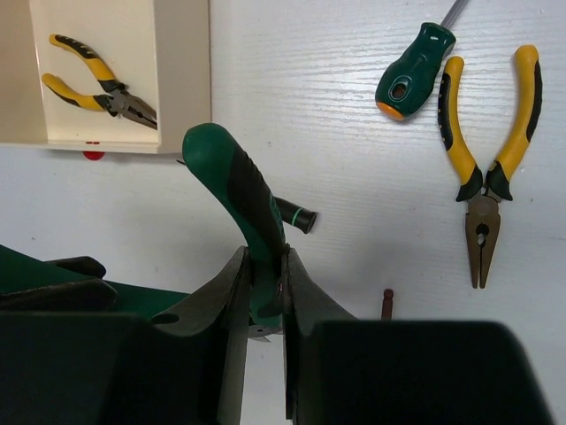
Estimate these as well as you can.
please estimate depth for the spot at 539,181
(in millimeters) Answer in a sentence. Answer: In camera coordinates, the spot at 539,181 has a depth of 232 millimeters.
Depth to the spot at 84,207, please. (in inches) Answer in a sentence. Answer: Measured from the camera, the spot at 84,207 is 15.7 inches away.
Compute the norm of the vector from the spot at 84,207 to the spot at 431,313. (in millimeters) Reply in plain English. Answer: Straight-line distance, the spot at 84,207 to the spot at 431,313: 381 millimeters.
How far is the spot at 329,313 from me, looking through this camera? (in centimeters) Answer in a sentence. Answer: In this image, the depth of the spot at 329,313 is roughly 8.0 centimeters.
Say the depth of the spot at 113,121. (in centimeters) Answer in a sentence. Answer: Relative to the camera, the spot at 113,121 sits at a depth of 35.3 centimeters.
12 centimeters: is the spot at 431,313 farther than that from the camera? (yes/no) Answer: yes
